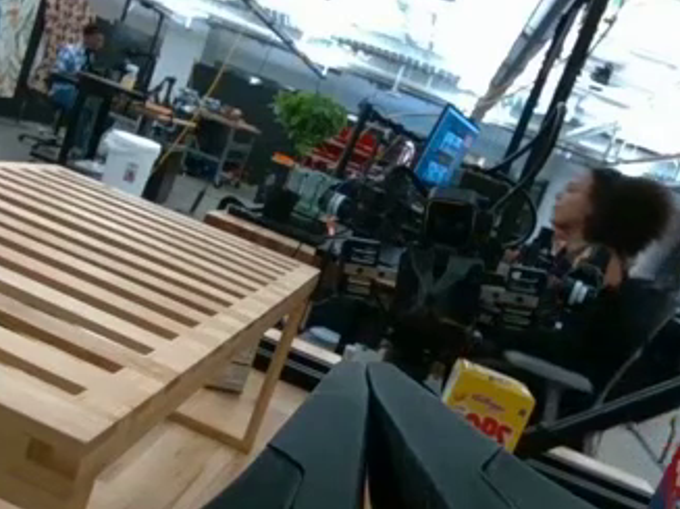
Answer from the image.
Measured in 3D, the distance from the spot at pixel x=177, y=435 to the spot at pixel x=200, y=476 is 6 cm.
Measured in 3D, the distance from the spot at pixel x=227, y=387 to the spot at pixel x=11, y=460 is 52 cm.
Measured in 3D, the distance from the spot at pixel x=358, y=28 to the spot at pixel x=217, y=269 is 527 cm.
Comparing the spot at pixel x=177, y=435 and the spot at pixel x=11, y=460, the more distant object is the spot at pixel x=177, y=435.
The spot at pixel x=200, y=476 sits 50 cm from the camera.
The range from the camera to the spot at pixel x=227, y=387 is 68 cm.
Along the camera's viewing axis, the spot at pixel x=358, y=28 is 537 cm out.
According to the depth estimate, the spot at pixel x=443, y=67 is 535 cm from the camera.
